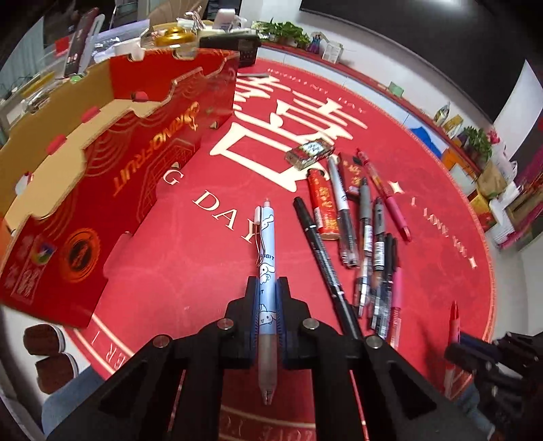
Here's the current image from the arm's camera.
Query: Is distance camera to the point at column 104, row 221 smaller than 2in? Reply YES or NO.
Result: NO
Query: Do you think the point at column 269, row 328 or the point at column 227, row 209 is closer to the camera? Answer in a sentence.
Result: That would be the point at column 269, row 328.
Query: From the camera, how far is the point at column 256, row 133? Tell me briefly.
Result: Roughly 9in from the viewpoint.
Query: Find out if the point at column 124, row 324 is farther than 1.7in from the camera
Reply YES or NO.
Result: YES
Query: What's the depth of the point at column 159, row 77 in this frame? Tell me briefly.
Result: Estimated at 8in.
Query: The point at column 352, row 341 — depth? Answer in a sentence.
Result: It's about 3in away.
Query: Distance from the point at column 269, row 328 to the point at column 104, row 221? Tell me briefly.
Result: About 5in apart.
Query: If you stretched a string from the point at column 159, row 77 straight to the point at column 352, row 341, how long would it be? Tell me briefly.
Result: Around 14in.
